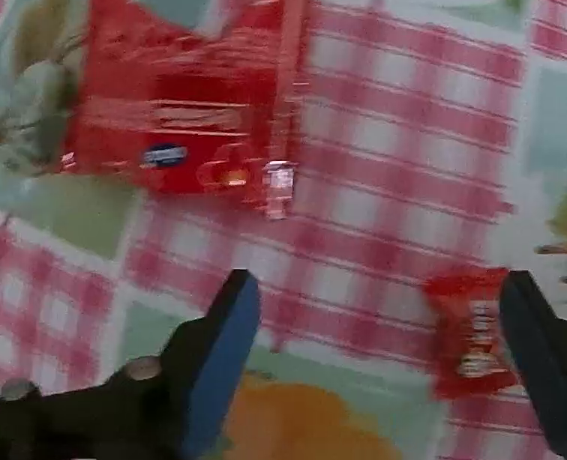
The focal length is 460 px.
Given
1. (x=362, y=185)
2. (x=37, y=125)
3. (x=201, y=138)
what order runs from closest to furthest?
(x=201, y=138), (x=362, y=185), (x=37, y=125)

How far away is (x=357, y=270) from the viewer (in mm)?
149

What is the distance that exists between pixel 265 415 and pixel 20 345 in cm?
10.3

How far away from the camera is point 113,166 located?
0.133m

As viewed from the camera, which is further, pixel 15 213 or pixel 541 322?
pixel 15 213

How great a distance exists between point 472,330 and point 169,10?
162 mm

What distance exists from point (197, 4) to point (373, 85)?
0.259 ft

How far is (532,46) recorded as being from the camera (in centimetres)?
14.6

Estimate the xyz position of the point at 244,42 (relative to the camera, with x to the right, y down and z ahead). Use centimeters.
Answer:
(-1.3, -5.4, 12.7)

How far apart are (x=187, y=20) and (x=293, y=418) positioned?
0.152m

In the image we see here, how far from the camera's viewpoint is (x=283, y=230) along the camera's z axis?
15.4 centimetres

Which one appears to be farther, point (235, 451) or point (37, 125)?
point (37, 125)

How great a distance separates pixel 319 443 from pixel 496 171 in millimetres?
112

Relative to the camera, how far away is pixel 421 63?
152 millimetres

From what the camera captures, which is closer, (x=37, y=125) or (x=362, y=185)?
(x=362, y=185)

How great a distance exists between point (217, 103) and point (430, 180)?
0.244 feet

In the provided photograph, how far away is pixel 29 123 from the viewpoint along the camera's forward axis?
173 mm

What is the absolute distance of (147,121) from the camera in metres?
0.128

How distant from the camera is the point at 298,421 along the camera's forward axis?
147 millimetres

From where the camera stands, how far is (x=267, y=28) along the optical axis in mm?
128

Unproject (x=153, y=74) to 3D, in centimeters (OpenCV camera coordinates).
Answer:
(-3.9, -4.3, 12.5)

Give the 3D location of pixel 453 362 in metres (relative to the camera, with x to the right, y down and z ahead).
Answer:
(0.049, 0.042, 0.130)

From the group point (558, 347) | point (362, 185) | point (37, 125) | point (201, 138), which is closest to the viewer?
point (558, 347)
